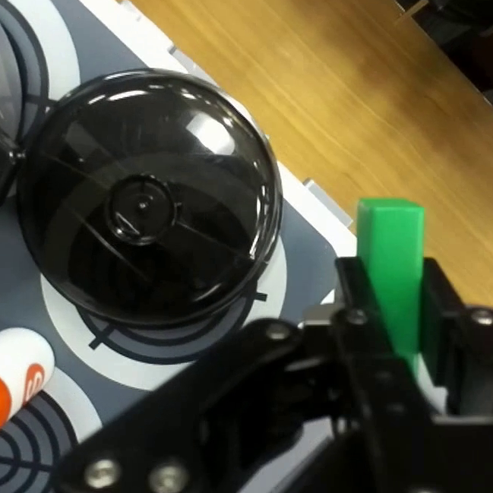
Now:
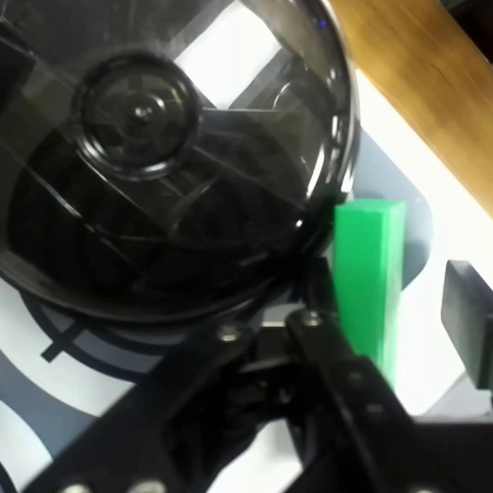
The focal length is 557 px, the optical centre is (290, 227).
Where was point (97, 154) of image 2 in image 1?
[118, 228]
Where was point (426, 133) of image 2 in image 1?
[423, 157]
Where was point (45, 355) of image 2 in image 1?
[91, 345]
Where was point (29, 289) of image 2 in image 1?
[81, 305]
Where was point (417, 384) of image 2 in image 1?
hidden
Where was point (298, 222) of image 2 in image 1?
[244, 263]
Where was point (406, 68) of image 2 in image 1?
[403, 100]
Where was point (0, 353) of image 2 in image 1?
[64, 344]
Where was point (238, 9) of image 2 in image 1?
[201, 137]
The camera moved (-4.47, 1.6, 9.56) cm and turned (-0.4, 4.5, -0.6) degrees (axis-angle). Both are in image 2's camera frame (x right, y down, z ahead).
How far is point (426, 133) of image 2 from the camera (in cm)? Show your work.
In image 1: (423, 157)
Lens distortion: small
Corrected for the turn = (423, 157) rotated by (0.4, -4.5, 0.6) degrees = (378, 155)
Disparity in x = 378 - 426 = -48 px
Pixels from centre = 378 - 290 = 88 px
Depth = (focal length × move right - pixels from centre × move ahead) / disparity = (557 × (-4.47) - 88 × 9.56) / (-48) = (-2489.79 - 841.28) / (-48) = -3331.07 / (-48) = 69.4 cm
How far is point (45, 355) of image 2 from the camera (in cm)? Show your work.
In image 1: (91, 345)
Lens distortion: small
Corrected for the turn = (91, 345) rotated by (0.4, -4.5, 0.6) degrees = (39, 342)
Disparity in y = 342 - 355 = -13 px
Pixels from centre = 342 - 227 = 115 px
Depth = (focal length × move down - pixels from centre × move ahead) / disparity = (557 × 1.6 - 115 × 9.56) / (-13) = (891.2 - 1099.4) / (-13) = -208.2 / (-13) = 16.0 cm
